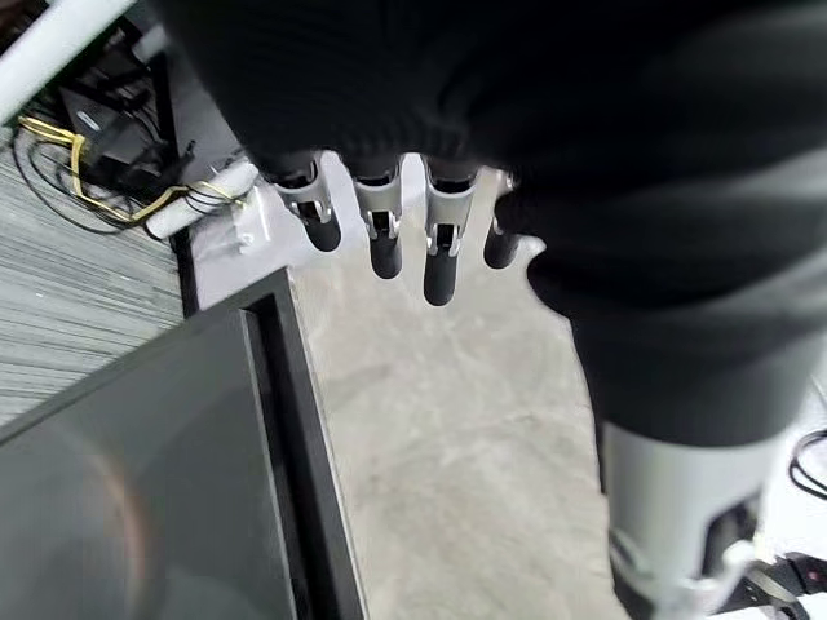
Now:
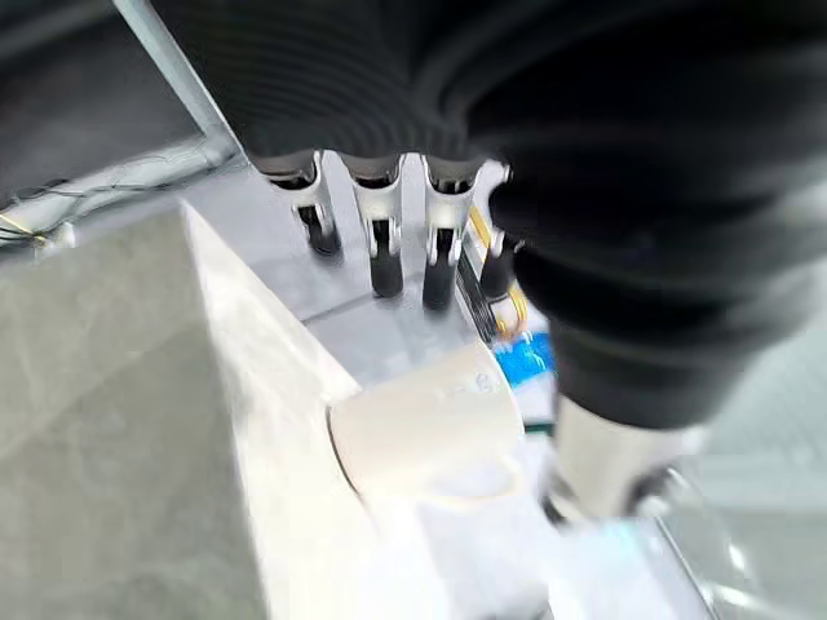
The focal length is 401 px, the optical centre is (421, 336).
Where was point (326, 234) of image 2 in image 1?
on the gripper
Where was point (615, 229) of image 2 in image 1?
on the gripper
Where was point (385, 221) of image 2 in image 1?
on the gripper
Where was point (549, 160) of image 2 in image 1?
on the gripper
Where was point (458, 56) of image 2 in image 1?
on the gripper
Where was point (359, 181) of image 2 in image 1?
on the gripper
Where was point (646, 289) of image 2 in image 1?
on the gripper
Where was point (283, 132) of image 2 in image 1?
on the gripper
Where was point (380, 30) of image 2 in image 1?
on the gripper
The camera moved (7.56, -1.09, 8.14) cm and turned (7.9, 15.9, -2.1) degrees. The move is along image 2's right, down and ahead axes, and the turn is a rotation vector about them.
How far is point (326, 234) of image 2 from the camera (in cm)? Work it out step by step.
In image 1: it moves with the camera, so can't triangulate
Depth ≈ 15.2 cm
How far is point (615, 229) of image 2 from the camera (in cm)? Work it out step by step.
In image 1: it moves with the camera, so can't triangulate
Depth ≈ 5.2 cm
